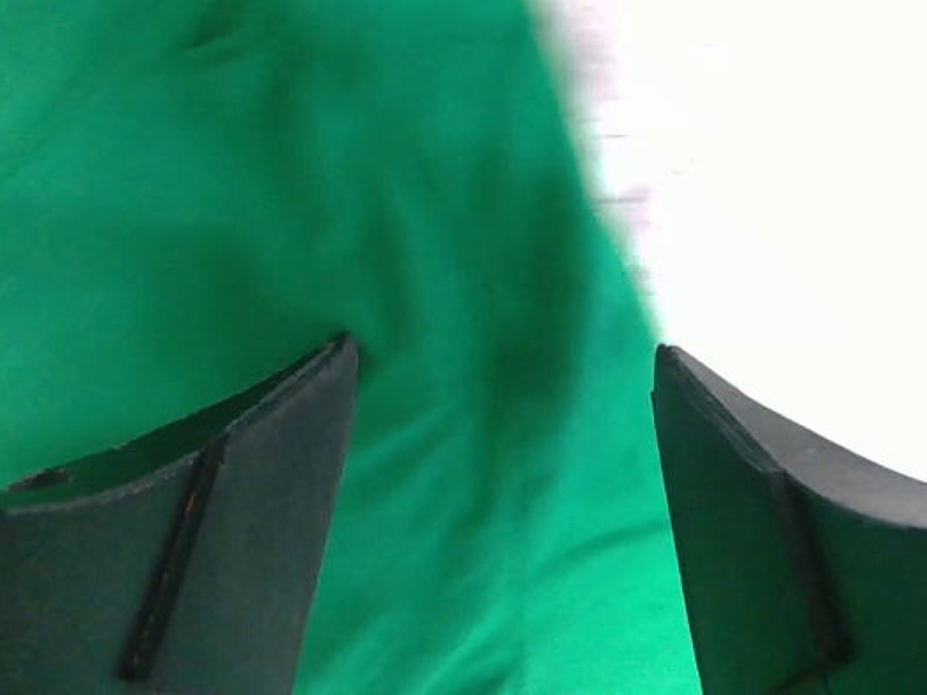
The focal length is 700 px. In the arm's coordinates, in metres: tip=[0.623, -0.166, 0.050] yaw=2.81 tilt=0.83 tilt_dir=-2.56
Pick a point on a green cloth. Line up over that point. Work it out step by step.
Green cloth: at (268, 126)
Where the gripper would land: (452, 324)
Offset right in the picture ≈ -0.039 m
Offset up in the picture ≈ 0.048 m
Picture right, in the arm's axes = (cos(yaw), sin(yaw)) = (cos(2.81), sin(2.81)) = (-0.946, 0.326)
Picture up, in the arm's axes = (-sin(yaw), cos(yaw)) = (-0.326, -0.946)
Move = offset right · picture right + offset up · picture up = -0.039 · (-0.946, 0.326) + 0.048 · (-0.326, -0.946) = (0.021, -0.058) m
Goal = tip + move = (0.623, -0.166) + (0.021, -0.058) = (0.644, -0.224) m
Distance to move = √(0.021² + (-0.058)²) = 0.062 m
Lined up already (within 0.02 m)? 0.062 ≥ 0.02, so no
